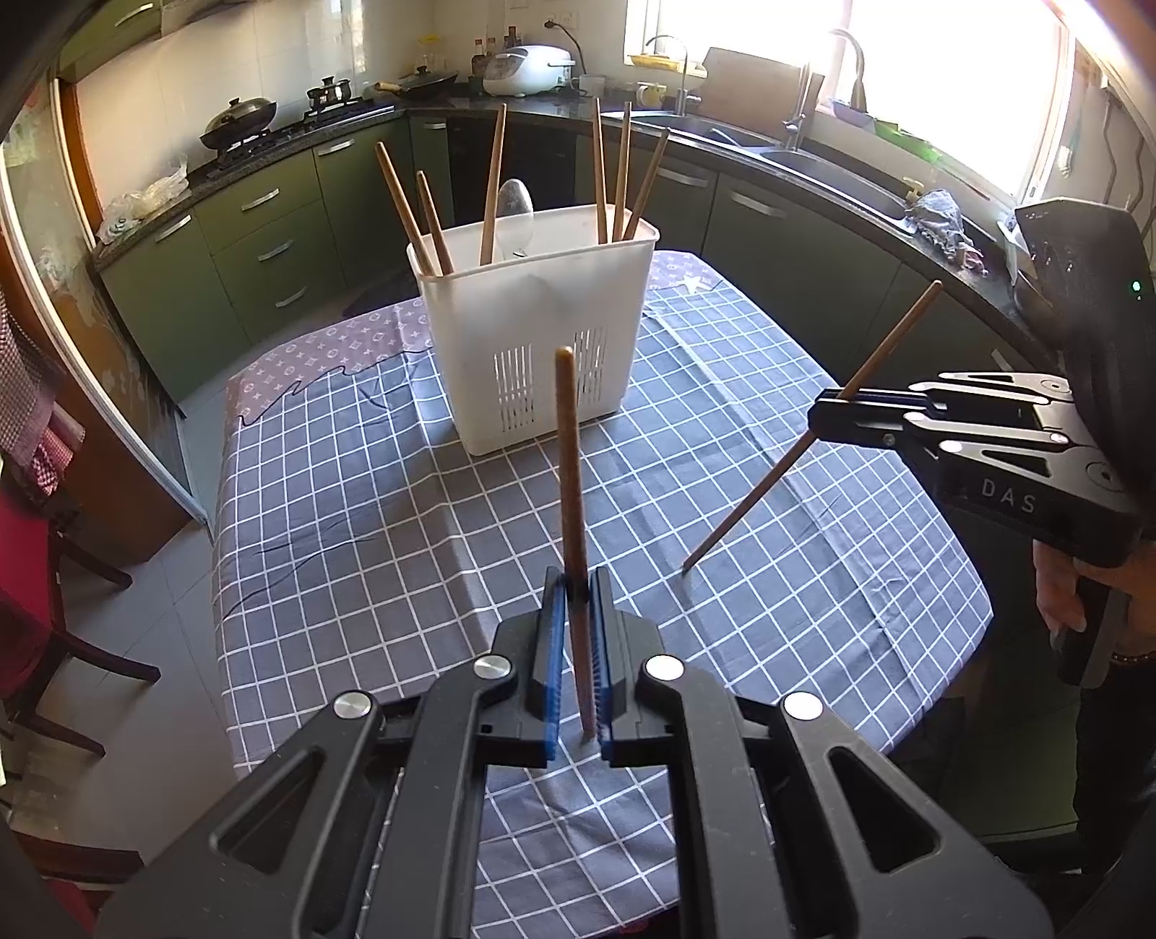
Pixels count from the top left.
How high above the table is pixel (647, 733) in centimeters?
About 18.8 cm.

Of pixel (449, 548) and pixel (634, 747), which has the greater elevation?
Pixel (634, 747).

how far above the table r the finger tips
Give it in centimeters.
About 14.2 cm.

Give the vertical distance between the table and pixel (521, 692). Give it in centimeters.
About 18.1 cm.

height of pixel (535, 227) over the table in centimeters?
About 14.8 cm.

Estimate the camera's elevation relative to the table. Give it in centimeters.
About 26.9 cm.

